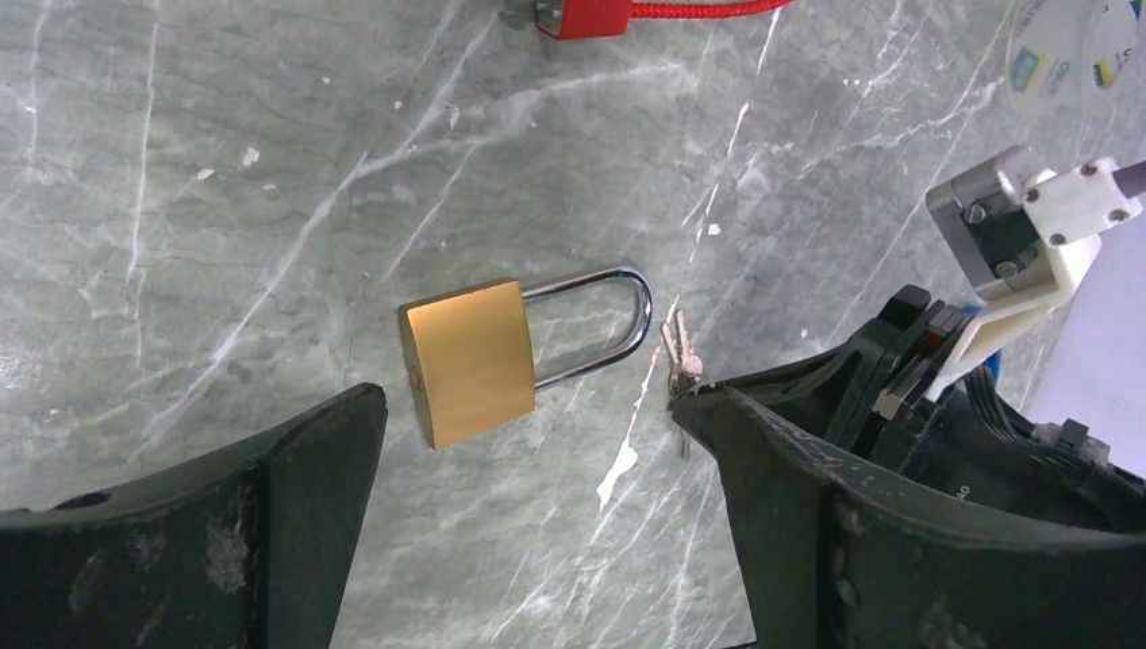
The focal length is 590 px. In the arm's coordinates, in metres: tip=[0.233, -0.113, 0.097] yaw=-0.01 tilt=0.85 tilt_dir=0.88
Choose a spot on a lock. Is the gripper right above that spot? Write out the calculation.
Lock: at (466, 345)
Spot straight below the gripper: (435, 333)
Offset right in the image ≈ 0.012 m
Offset up in the image ≈ -0.006 m
Image right, in the arm's axes = (cos(yaw), sin(yaw)) = (cos(-0.01), sin(-0.01)) = (1.000, -0.010)
Image up, in the arm's axes = (-sin(yaw), cos(yaw)) = (0.010, 1.000)
Move = offset right × image right + offset up × image up = 0.012 × (1.000, -0.010) + (-0.006) × (0.010, 1.000) = (0.012, -0.006) m
New position = tip + move = (0.233, -0.113) + (0.012, -0.006) = (0.245, -0.119) m
Length of the move = √(0.012² + (-0.006)²) = 0.013 m
Lined up (within 0.02 m)? 0.013 < 0.02, so yes
